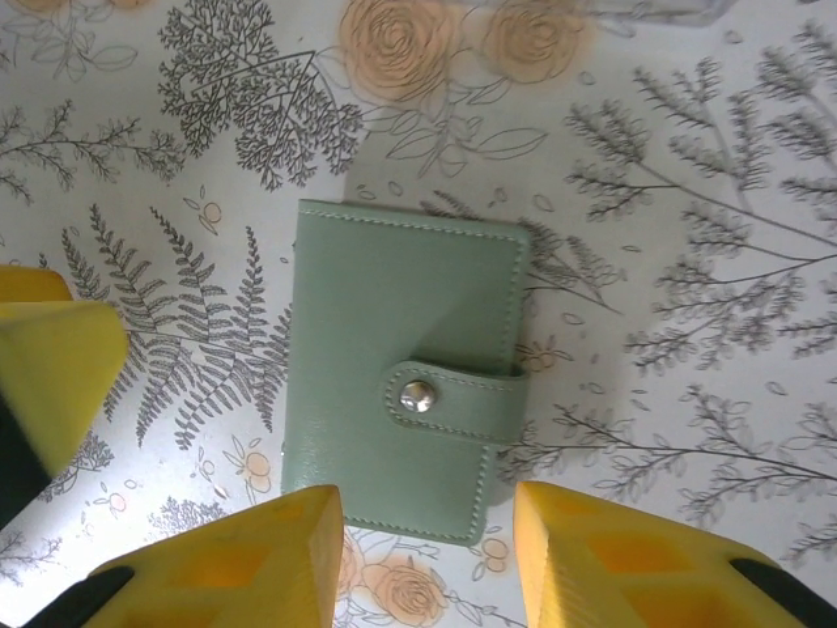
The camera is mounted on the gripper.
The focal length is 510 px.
The gripper lines up with the card holder near [379, 327] by moving to the left.
the location of the card holder near [379, 327] relative to the blank metal snap near [416, 397], in camera left/right, up/down, forward/back: 1.1 cm left, 2.0 cm up and 0.5 cm forward
